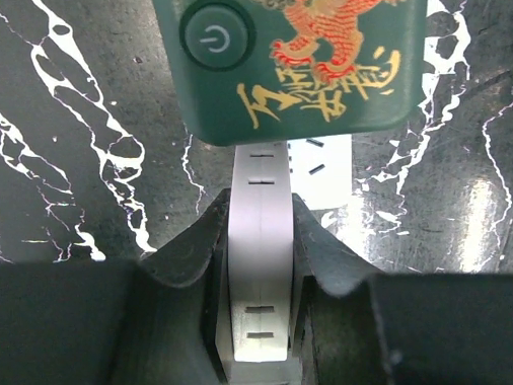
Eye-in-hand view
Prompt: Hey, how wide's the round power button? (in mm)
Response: 13 mm.

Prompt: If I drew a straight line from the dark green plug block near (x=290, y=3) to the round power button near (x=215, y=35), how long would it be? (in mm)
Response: 16 mm.

